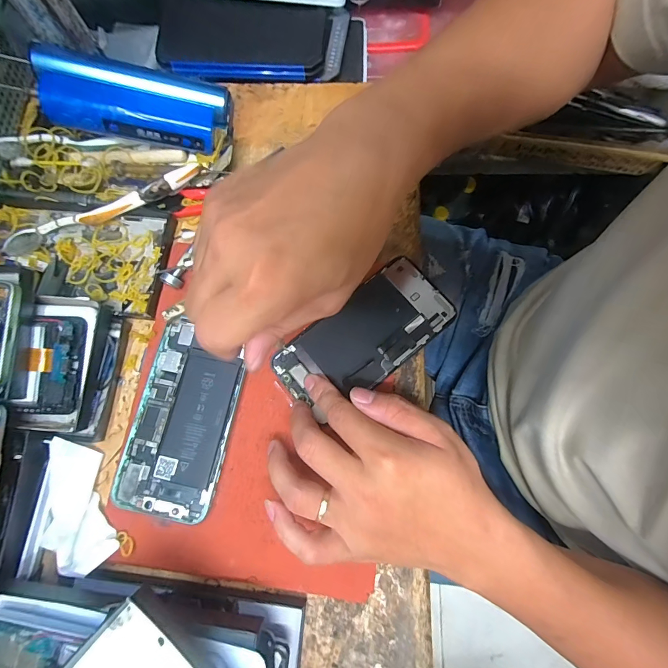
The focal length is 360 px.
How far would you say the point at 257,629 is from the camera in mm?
213

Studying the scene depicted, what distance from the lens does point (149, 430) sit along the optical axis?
270 millimetres

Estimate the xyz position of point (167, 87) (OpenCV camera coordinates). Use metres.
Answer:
(-0.144, -0.214, 0.311)

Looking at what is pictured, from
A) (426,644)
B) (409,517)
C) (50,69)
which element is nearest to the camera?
(409,517)

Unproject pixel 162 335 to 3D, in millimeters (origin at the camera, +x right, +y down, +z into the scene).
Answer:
(-138, 1, 289)

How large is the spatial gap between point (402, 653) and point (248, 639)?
0.105 metres

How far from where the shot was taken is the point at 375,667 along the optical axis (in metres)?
0.237

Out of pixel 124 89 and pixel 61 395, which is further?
pixel 124 89

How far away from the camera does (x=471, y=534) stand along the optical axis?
0.713ft

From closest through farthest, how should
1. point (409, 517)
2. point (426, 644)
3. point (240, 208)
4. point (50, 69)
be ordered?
point (240, 208)
point (409, 517)
point (426, 644)
point (50, 69)

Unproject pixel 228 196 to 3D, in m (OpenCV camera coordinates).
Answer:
(-0.049, -0.064, 0.166)

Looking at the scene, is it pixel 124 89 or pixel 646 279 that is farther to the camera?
pixel 124 89

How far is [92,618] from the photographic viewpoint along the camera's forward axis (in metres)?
0.216

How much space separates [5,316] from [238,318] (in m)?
0.199

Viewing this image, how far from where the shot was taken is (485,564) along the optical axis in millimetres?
219

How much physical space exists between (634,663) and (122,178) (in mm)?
529

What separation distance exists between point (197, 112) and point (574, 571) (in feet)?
1.477

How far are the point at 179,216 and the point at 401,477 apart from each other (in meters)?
0.282

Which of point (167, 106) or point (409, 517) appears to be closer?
point (409, 517)

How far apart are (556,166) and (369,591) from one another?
568 mm

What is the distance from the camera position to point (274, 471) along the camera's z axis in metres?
0.225

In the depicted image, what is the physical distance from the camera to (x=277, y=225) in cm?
15.6

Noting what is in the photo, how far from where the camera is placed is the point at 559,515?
0.332 m
